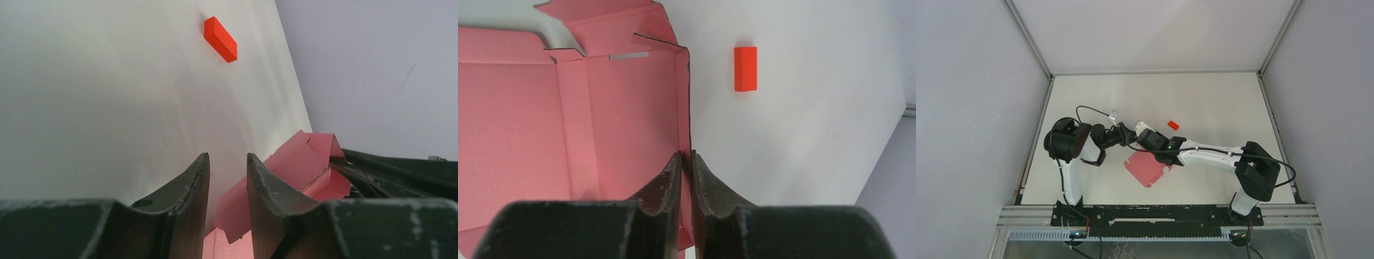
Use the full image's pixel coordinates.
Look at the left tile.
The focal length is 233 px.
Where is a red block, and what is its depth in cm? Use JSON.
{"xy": [219, 38], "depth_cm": 24.5}
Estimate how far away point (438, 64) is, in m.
0.61
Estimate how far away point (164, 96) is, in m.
0.17
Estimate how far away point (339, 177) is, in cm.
21.0
